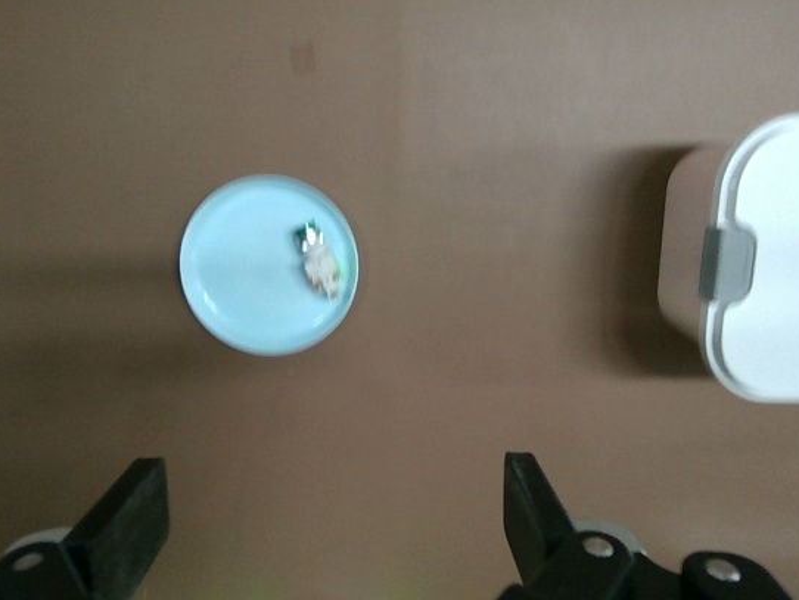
Q1. Which side of the image would the lid seen at (771, 269) move toward on its way to the pale blue plate seen at (246, 289), the left or the right?
[A] right
[B] left
A1. B

Q2. I need to know whether the pale blue plate seen at (246, 289) is narrow enough for fingers that open to 0.43m. Is it?
[A] No
[B] Yes
A2. B

